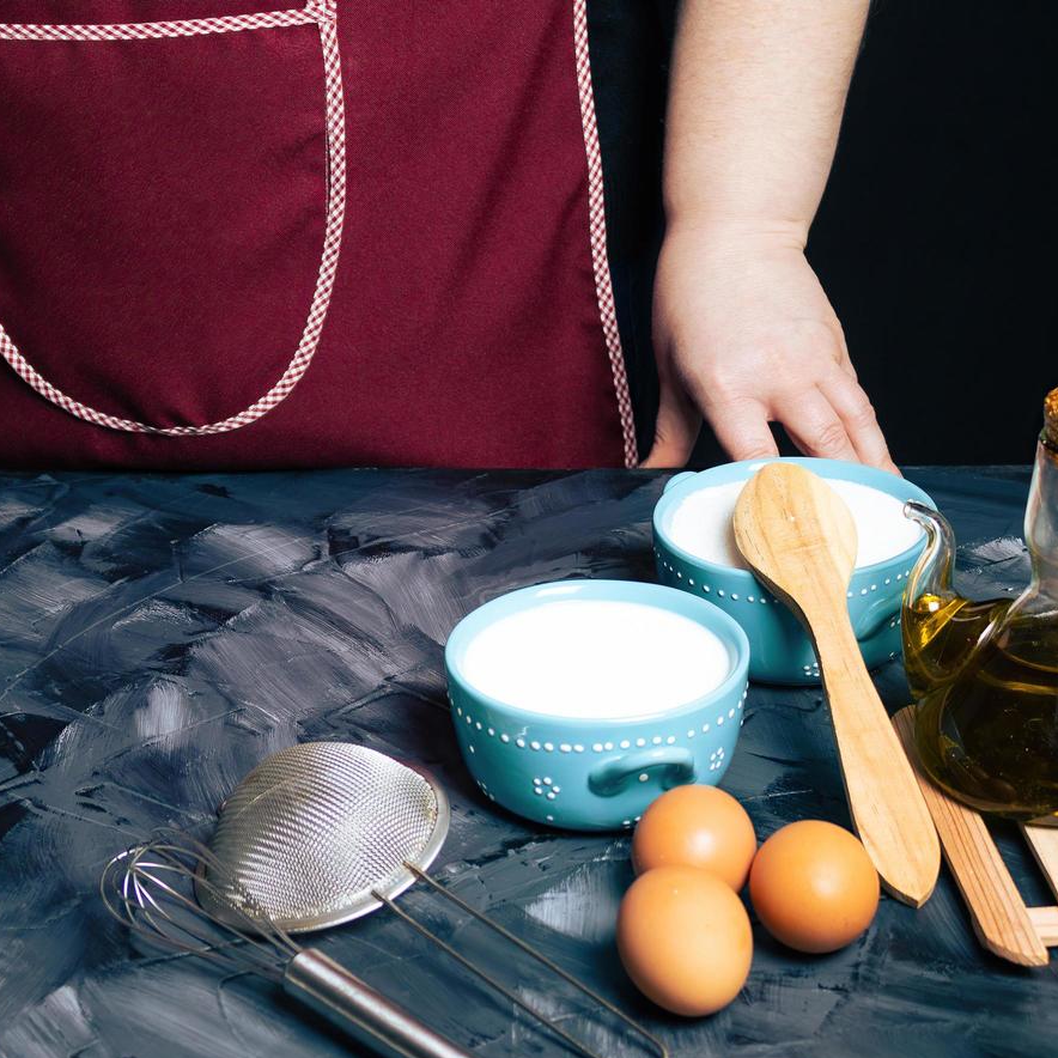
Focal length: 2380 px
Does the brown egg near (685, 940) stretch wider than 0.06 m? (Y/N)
N
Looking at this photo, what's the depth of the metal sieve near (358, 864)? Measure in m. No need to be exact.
0.88
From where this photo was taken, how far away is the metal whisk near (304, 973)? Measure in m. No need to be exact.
0.82
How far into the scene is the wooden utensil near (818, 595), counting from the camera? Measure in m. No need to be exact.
0.96
